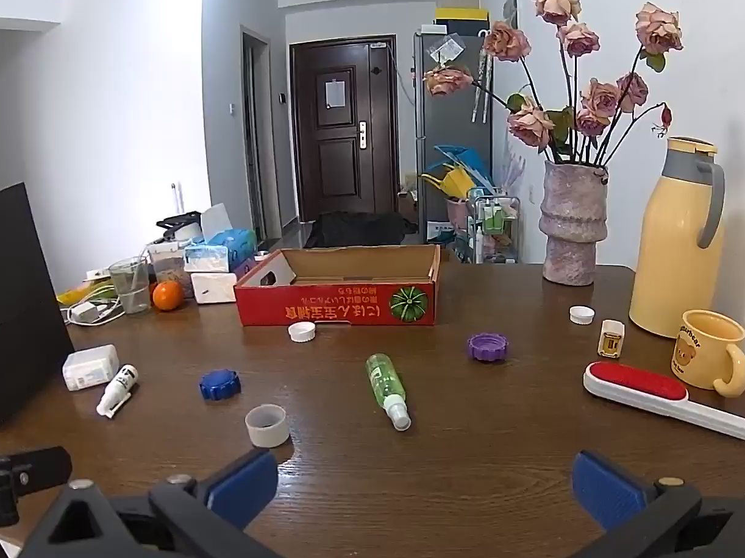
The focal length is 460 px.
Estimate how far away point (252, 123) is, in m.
3.58
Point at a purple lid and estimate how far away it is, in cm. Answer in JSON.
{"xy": [488, 346], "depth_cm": 60.4}
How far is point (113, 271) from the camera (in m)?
0.73
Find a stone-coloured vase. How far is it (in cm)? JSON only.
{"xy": [576, 190], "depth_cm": 76.5}
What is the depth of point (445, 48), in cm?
275.4
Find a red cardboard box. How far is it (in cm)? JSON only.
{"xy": [366, 286], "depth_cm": 67.5}
